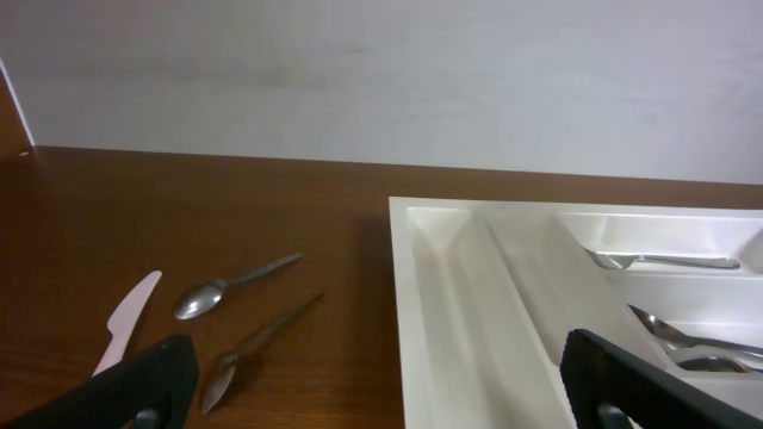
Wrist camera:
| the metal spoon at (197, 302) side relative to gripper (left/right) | left |
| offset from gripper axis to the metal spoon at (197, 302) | left: 6.1 inches and down: 5.3 inches |
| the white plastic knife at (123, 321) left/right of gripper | left |
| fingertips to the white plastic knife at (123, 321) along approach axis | 6.8 inches |
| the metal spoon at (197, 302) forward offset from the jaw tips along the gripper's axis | 7.4 inches |
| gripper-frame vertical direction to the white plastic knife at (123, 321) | down |
